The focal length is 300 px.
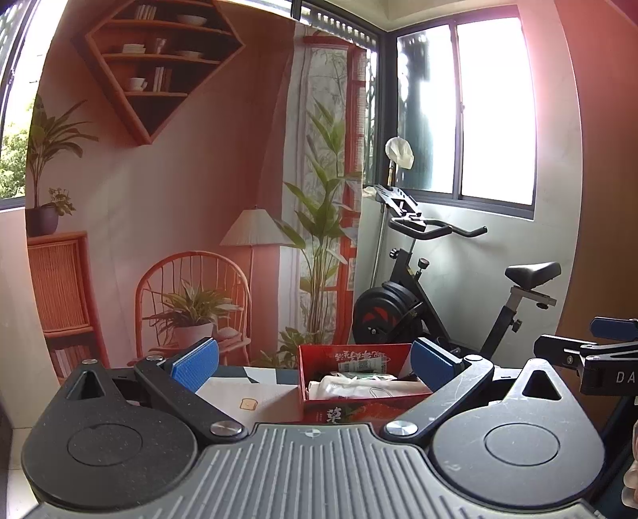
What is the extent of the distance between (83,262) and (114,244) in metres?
0.113

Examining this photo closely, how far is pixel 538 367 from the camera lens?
3.03 inches

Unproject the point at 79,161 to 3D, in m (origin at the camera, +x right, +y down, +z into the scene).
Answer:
(-0.654, -0.302, 0.599)

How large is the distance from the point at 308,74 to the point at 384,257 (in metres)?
1.172

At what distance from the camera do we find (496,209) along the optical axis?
1314mm

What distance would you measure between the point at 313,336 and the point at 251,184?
68.1 cm

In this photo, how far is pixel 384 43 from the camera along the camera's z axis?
5.519 feet

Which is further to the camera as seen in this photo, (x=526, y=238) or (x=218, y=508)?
(x=526, y=238)

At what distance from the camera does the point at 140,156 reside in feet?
2.327

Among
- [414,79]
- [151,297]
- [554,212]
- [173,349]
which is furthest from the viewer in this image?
[414,79]

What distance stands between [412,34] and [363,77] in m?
1.062

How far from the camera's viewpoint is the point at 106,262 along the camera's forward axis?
718 mm

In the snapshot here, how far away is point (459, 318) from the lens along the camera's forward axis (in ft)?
4.778

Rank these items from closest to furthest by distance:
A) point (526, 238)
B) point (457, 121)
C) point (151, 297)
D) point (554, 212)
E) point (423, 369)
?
point (423, 369), point (151, 297), point (554, 212), point (526, 238), point (457, 121)

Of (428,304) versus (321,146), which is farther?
(428,304)

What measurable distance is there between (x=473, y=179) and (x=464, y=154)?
0.160 m

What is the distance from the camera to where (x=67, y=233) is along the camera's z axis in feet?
2.040

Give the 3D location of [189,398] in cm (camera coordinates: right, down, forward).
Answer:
(-3.4, 3.5, 7.1)

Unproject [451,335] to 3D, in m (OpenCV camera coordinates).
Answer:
(0.761, 0.361, 1.500)

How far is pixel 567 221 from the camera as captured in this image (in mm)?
946

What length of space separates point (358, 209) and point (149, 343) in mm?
967

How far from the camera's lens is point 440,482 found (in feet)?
0.138
